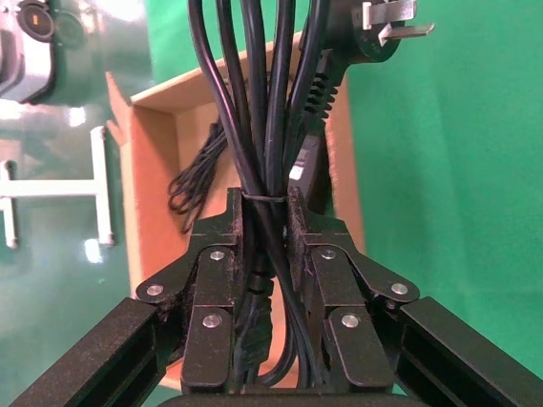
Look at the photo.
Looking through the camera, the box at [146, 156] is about 37.3 cm away.
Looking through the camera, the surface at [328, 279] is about 11.1 cm away.
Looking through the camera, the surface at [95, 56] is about 174.8 cm away.
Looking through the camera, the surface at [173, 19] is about 38.4 cm away.
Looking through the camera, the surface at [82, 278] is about 133.5 cm away.
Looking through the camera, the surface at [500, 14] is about 24.3 cm away.
